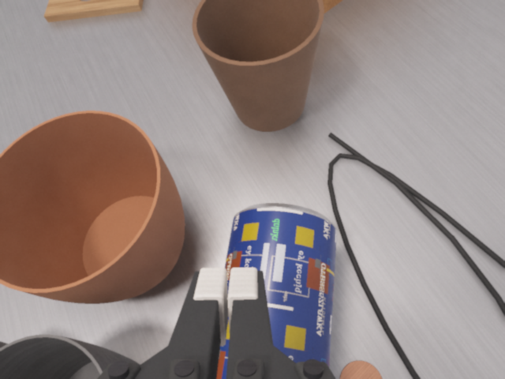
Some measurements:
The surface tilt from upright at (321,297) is 37°.
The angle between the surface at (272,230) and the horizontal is 4°.
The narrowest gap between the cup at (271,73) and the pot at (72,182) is 6.4 centimeters.
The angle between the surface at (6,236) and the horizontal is 87°.
